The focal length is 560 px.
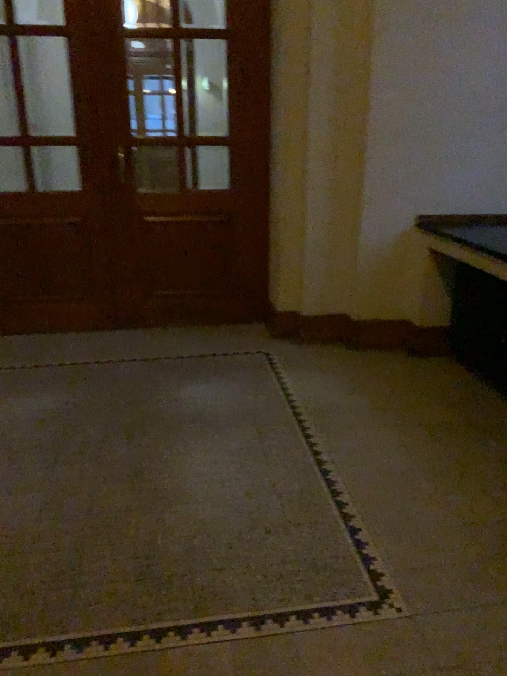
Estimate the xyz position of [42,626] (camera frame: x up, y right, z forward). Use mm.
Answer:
(-952, -677, 1820)

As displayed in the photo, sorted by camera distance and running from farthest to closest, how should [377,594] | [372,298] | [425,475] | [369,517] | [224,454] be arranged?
[372,298]
[224,454]
[425,475]
[369,517]
[377,594]

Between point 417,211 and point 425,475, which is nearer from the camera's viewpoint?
point 425,475

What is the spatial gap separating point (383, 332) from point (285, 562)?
90.6 inches

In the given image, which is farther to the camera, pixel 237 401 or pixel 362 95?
pixel 362 95

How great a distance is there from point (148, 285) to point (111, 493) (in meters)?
2.26

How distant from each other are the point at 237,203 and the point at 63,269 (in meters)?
1.43

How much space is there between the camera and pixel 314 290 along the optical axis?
13.6ft

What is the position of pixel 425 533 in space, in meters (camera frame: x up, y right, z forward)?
(-0.80, 0.68, 2.23)

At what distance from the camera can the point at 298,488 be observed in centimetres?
252

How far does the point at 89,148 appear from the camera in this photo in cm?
403

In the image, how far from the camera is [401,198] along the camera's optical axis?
149 inches

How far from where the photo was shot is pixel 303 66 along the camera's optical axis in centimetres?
365

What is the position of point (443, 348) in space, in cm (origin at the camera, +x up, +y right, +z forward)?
(-13, 134, 395)

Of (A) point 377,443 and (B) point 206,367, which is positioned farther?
(B) point 206,367

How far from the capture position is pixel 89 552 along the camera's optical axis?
7.00 ft

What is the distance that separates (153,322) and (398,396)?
2.10m

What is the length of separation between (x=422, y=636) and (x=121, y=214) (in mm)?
3425

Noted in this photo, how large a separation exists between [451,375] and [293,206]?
61.9 inches

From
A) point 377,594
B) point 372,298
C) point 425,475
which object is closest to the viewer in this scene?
point 377,594

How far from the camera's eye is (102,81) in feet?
12.8

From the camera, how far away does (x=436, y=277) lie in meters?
3.87

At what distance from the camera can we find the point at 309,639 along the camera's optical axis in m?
1.77
